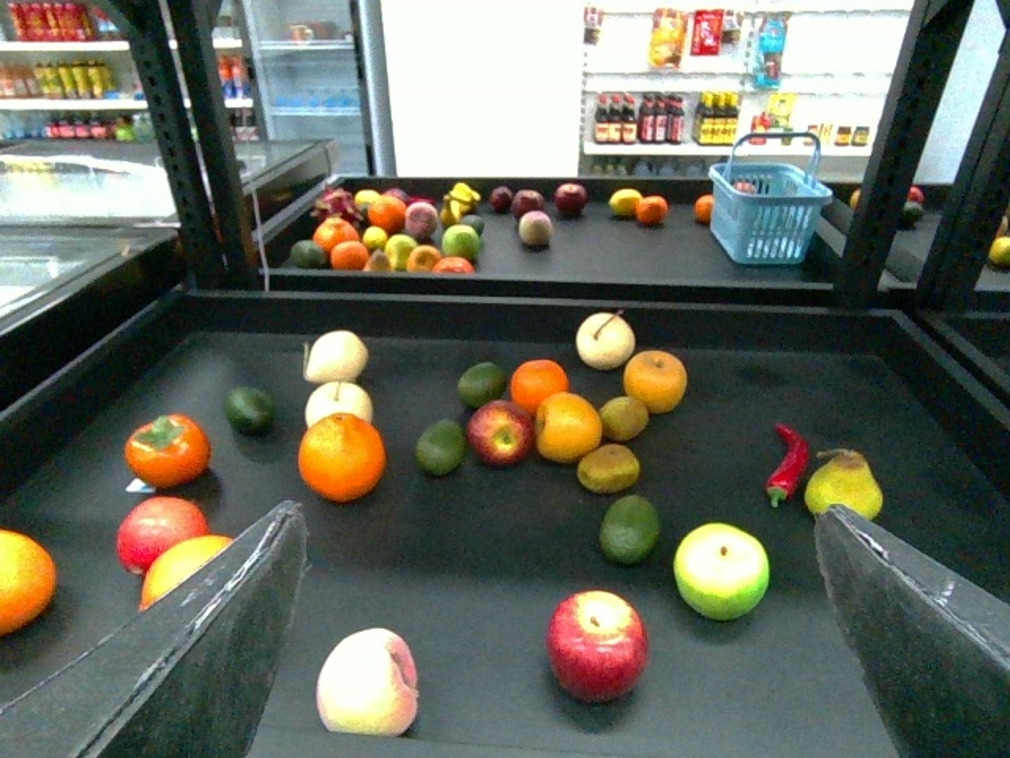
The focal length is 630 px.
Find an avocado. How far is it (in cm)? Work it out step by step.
Pixel: (630, 531)
Endpoints: (613, 563), (645, 499)
Size in the image = √((645 - 613)² + (563 - 499)²) = 72 px
Physical size ≈ 7.2 cm
Distance from the camera = focal length × physical size / size in the image = 630 × 7.2 / 72 = 63.0 cm
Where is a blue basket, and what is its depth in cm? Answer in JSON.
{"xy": [767, 213], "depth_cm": 132.0}
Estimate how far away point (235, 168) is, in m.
1.02
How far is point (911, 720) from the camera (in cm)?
8.1
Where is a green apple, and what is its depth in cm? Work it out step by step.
Pixel: (723, 569)
Endpoints: (721, 523), (721, 621)
Size in the image = 621 - 523 = 98 px
Physical size ≈ 8.8 cm
Distance from the camera = focal length × physical size / size in the image = 630 × 8.8 / 98 = 56.6 cm
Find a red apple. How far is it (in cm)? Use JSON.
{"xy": [501, 431], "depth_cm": 74.7}
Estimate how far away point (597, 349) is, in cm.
95.3
